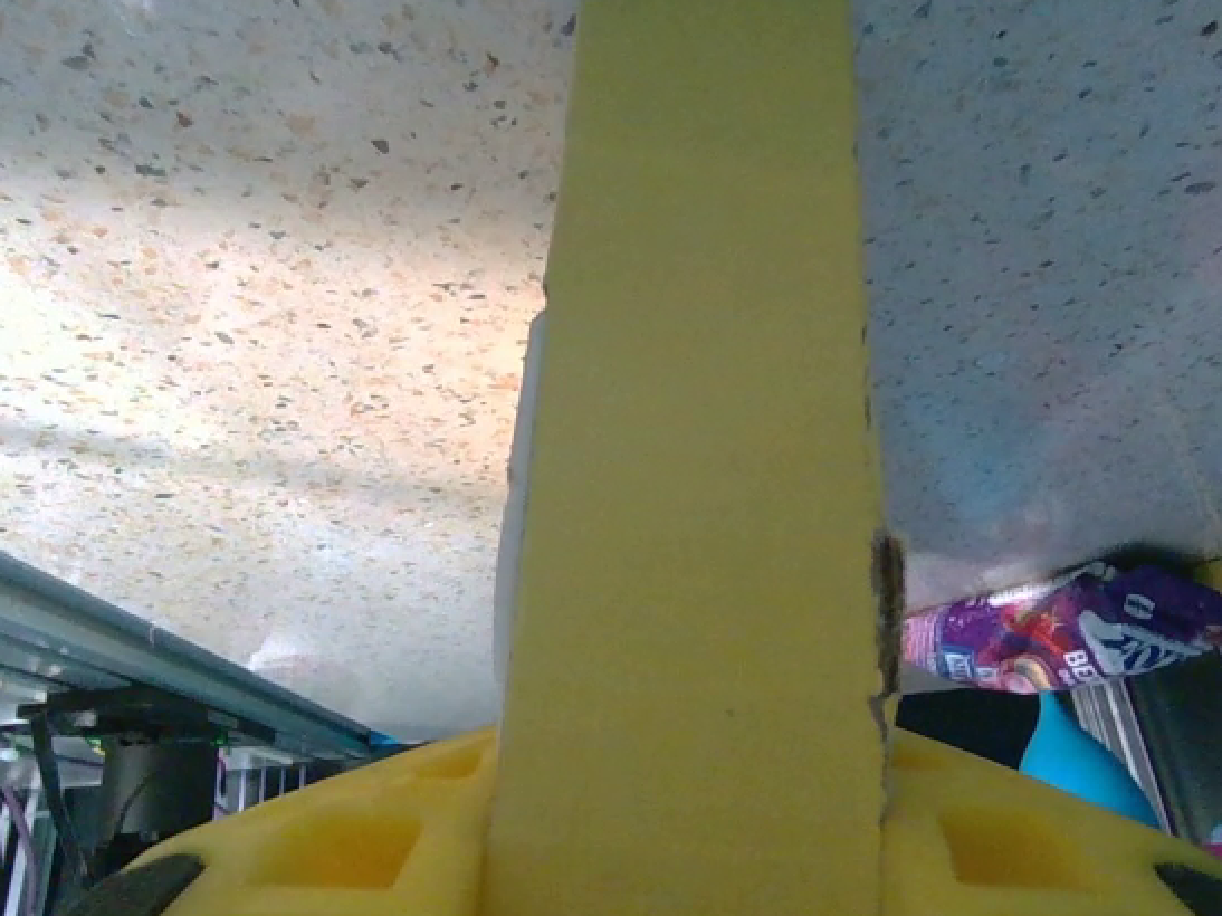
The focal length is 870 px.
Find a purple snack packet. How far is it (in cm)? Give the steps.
Position in the image: (1060, 635)
Endpoints: (918, 668), (1220, 592)
Apparent size = √((1220 − 918)² + (668 − 592)²) = 311 px
Physical size ≈ 15.2 cm
Distance from the camera = focal length × physical size ÷ apparent size = 870 × 15.2 ÷ 311 = 42.5 cm
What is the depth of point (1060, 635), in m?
0.439
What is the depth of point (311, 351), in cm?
18.0
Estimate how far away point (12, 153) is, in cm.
12.4
